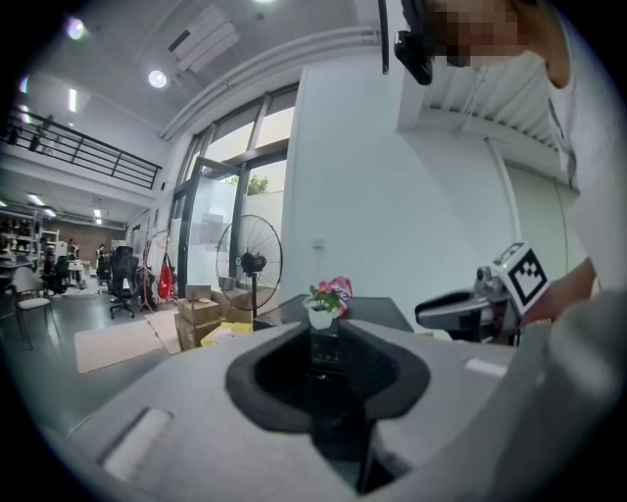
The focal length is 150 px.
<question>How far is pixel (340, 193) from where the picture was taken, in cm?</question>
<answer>The depth is 125.7 cm.</answer>
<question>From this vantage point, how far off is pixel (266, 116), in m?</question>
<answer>The depth is 2.046 m.</answer>
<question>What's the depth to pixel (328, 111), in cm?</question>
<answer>About 134.1 cm from the camera.</answer>
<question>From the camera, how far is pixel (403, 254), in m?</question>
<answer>1.084 m from the camera.</answer>
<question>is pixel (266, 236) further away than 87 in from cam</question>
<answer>No.</answer>
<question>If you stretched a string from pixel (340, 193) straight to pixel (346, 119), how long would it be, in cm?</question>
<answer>About 91.5 cm.</answer>
